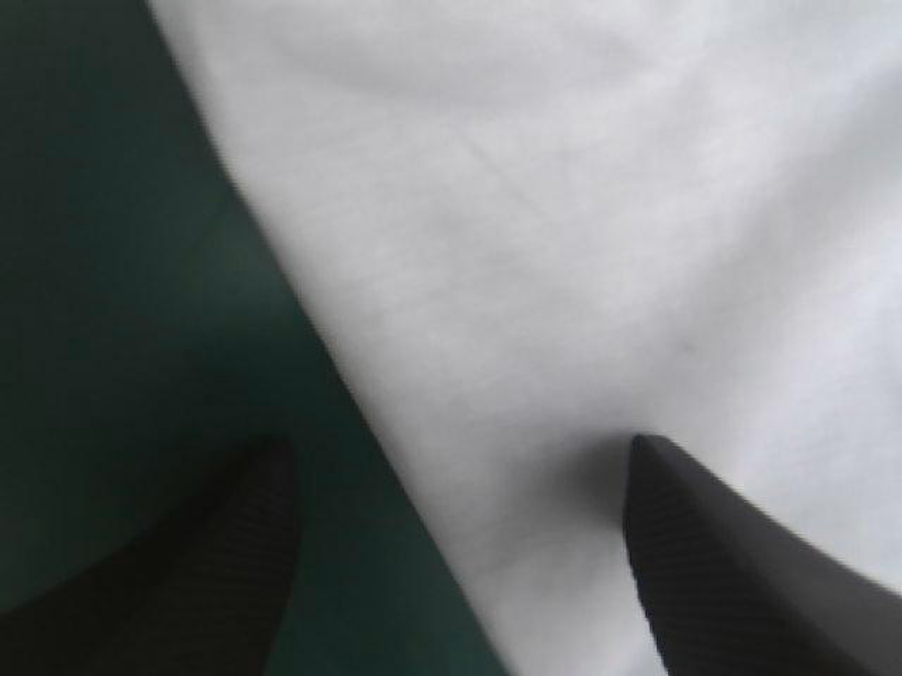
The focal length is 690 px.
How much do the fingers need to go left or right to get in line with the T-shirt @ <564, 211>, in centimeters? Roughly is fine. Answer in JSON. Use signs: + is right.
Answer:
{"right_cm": 2}
